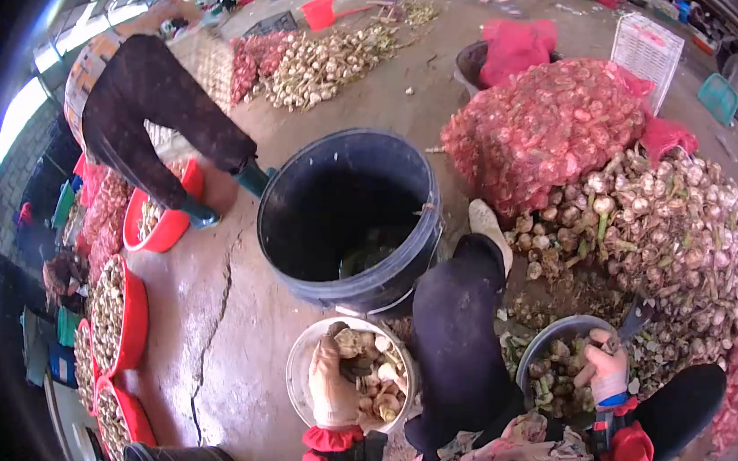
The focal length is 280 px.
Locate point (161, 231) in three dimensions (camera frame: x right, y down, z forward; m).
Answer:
(-1.068, -0.004, 1.113)

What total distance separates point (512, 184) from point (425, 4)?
229.6cm

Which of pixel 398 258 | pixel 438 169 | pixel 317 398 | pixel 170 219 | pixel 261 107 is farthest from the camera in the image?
pixel 261 107

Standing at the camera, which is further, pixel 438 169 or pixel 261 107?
pixel 261 107

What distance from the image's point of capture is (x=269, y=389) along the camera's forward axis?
77.2 cm

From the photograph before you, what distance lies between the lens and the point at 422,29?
1.645 meters

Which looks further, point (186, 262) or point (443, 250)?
point (186, 262)

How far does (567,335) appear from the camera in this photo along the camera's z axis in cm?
53.8

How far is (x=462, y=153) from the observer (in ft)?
2.610

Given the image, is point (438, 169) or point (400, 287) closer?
point (400, 287)

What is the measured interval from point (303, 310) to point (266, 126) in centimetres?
110.0

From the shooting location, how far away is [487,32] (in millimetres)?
1067

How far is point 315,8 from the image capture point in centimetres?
183.4

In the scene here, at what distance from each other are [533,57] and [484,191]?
0.682 metres

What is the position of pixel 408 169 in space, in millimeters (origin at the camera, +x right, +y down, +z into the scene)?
(88, -137, 609)

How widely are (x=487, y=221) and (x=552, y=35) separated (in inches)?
42.01

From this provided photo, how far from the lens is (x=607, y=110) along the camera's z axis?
48.1cm

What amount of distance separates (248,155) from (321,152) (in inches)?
16.19

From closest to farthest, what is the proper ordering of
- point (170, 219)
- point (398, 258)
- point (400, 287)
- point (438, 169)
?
point (398, 258) < point (400, 287) < point (438, 169) < point (170, 219)

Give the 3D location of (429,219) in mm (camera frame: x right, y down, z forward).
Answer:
(97, -19, 438)

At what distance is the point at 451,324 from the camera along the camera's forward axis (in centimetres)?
34.7

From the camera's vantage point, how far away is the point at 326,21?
1964 mm

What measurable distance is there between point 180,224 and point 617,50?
2.177 m
